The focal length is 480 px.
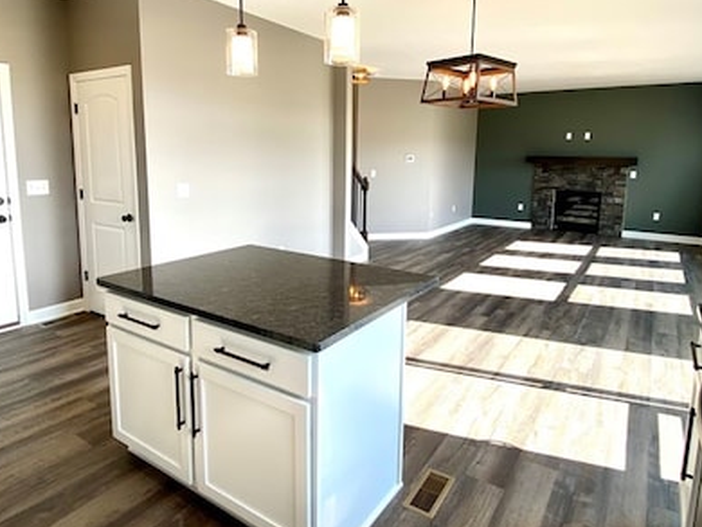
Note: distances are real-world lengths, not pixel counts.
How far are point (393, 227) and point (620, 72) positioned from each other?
415 centimetres

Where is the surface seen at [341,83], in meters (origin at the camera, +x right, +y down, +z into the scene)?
(-0.12, -2.11, 5.41)

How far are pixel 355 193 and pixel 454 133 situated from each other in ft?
8.17

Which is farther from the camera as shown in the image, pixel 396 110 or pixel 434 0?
pixel 396 110

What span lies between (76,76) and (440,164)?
19.8 feet

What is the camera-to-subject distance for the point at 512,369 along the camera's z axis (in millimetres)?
3387

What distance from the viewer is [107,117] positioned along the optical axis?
3.71 m

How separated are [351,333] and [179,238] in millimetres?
2651

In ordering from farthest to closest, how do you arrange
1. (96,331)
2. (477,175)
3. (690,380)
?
(477,175)
(96,331)
(690,380)

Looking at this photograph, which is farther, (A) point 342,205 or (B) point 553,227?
(B) point 553,227

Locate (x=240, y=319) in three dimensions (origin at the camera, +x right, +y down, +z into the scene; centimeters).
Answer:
(-37, 18, 163)

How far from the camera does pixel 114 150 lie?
12.2 ft

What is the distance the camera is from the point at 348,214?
5.75 meters

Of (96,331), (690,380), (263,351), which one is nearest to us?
(263,351)

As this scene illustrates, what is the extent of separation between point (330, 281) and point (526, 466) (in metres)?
1.31

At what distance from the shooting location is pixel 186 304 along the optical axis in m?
1.77

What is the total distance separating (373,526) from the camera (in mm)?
2012

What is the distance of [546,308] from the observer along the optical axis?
4.68 meters

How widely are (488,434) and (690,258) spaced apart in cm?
602

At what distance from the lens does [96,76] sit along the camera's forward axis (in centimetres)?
368

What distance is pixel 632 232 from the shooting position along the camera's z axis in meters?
8.58

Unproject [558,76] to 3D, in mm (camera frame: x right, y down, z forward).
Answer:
(3219, -2930, 7257)

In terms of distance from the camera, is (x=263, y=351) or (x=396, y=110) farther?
(x=396, y=110)
